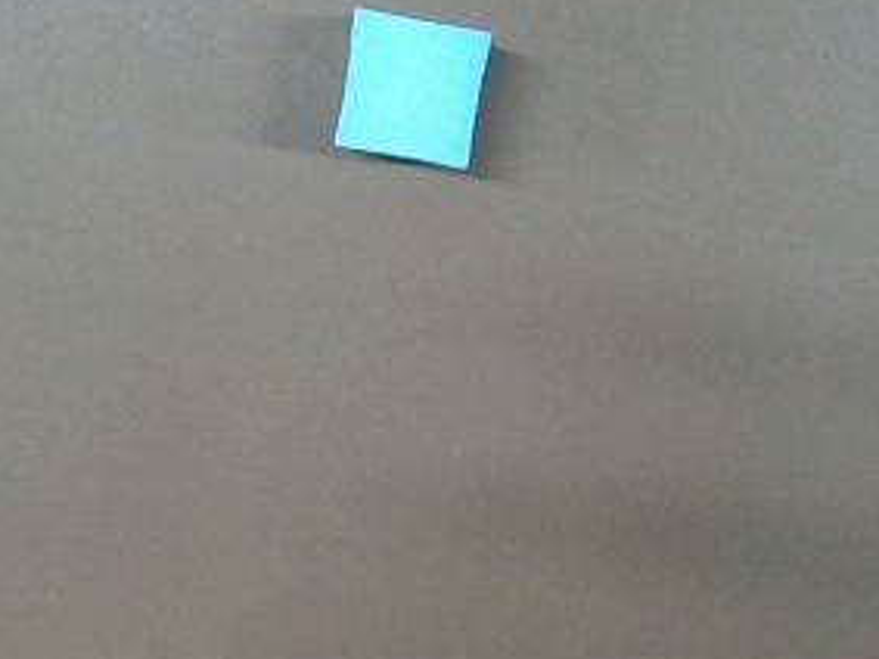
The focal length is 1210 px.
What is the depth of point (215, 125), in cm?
58.9
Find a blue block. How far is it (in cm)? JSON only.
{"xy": [414, 66], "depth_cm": 52.5}
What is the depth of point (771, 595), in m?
0.648
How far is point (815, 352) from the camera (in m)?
0.617
